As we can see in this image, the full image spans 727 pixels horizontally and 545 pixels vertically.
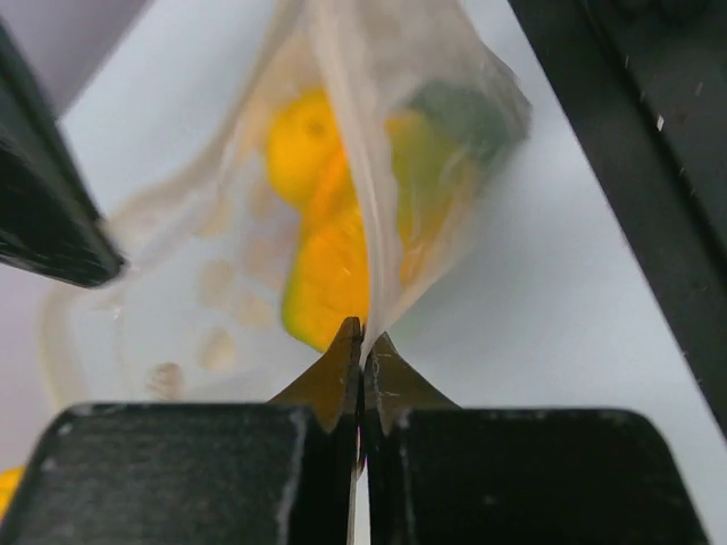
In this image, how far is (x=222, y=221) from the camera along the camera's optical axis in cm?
46.2

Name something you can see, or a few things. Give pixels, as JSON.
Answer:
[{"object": "bag", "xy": [374, 170]}]

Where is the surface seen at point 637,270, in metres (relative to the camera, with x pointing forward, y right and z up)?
(0.283, 0.174, 0.003)

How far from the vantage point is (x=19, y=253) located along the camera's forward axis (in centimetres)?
14.5

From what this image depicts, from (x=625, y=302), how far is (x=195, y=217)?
1.355ft

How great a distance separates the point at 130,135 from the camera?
1.786ft

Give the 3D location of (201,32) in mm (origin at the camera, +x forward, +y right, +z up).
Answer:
(469, -177, 260)

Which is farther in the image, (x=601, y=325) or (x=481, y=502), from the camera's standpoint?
(x=601, y=325)

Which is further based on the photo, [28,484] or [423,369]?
[423,369]

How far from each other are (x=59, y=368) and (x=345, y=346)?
65.2 cm

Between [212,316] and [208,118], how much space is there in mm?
212

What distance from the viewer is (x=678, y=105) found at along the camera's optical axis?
26.2 cm

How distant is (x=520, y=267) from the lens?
1.046ft

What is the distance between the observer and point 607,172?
28.9 centimetres

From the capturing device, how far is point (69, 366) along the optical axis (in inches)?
23.63

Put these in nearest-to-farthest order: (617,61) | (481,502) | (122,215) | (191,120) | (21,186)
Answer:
(481,502), (21,186), (617,61), (191,120), (122,215)

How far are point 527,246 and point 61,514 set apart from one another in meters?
0.318

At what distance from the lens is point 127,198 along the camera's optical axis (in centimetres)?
55.4
